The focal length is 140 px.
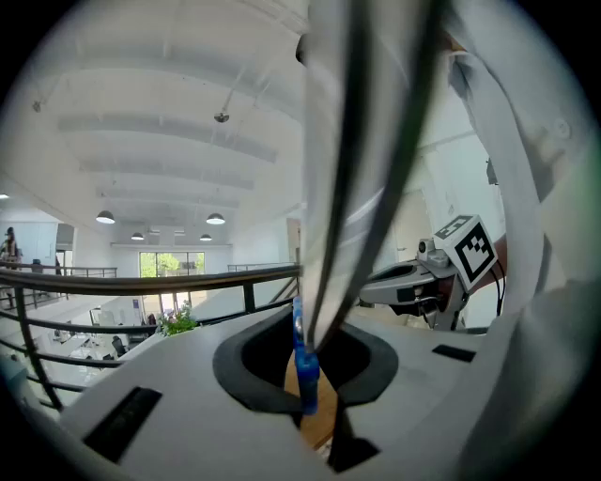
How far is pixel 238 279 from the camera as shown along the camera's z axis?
2.915 feet

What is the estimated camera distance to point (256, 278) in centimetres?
98.4
